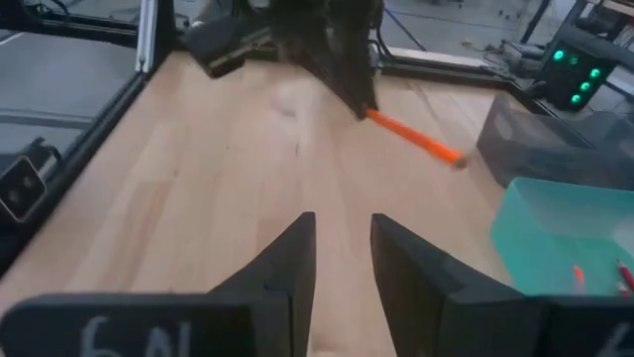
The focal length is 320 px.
- distance from camera to the point at [574, 82]?
a: 2859 millimetres
b: 5357 millimetres
- a
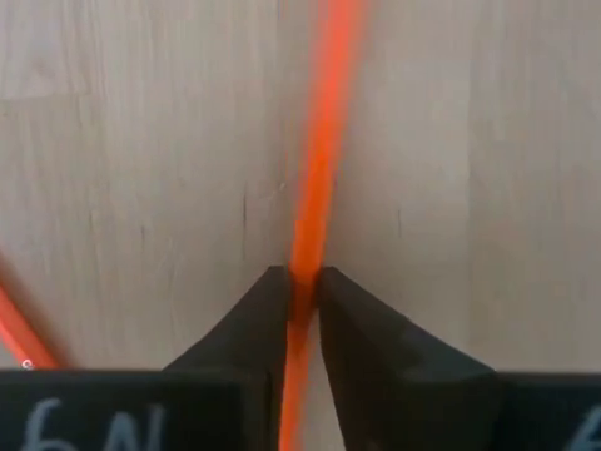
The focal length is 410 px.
- distance from camera to the point at [390, 196]?
a: 20 millimetres
b: 35 millimetres
c: 60 millimetres
d: 105 millimetres
- d
